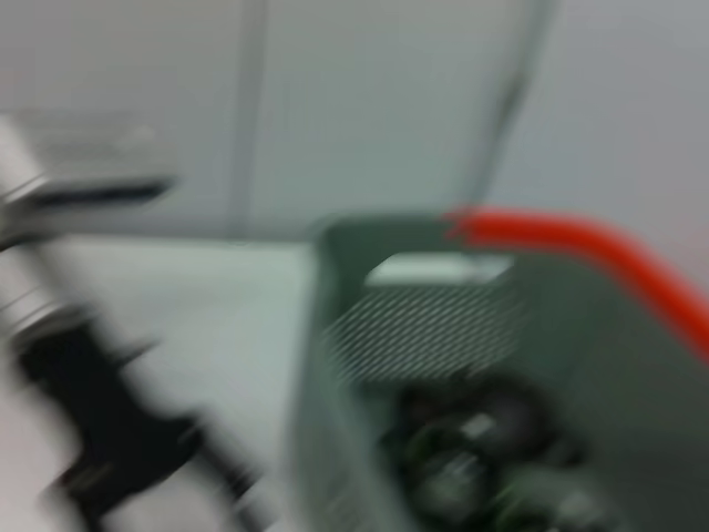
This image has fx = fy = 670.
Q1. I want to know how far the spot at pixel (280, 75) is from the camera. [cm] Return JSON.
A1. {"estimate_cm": 61.3}

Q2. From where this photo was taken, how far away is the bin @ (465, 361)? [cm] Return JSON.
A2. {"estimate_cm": 56.4}

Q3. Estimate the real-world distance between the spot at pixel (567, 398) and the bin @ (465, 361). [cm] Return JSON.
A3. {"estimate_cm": 8.6}

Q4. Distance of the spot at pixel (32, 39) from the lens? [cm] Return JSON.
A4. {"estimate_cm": 53.9}

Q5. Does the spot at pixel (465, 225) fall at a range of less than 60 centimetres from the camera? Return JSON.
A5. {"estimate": true}

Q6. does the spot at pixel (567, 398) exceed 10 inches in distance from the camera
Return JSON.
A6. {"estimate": true}

